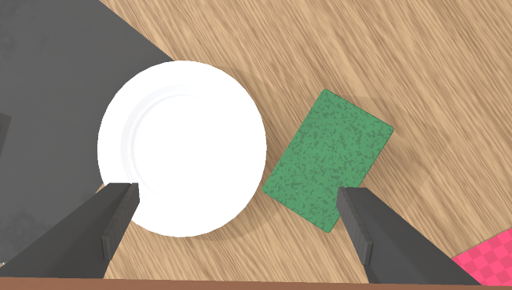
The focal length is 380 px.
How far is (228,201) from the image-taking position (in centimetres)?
35.6

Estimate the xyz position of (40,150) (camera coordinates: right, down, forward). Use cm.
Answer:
(-23.1, 0.6, 39.6)

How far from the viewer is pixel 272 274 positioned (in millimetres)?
363

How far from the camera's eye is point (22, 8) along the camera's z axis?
40.2cm

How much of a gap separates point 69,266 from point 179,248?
31.5 cm

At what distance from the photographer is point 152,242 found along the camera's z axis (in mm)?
379

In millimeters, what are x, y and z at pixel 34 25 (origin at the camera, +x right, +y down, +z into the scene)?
(-242, -130, 400)

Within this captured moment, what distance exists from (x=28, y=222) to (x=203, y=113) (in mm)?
224

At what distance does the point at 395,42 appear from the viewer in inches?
13.87

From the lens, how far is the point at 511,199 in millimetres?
339

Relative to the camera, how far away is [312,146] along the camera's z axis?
332 millimetres

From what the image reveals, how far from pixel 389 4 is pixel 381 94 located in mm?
85

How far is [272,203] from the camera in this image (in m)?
0.364

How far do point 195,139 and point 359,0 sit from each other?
0.205 metres

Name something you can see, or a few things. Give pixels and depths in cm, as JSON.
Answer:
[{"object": "plate", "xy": [184, 147], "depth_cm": 37.2}, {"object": "sponge", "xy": [327, 159], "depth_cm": 33.0}]
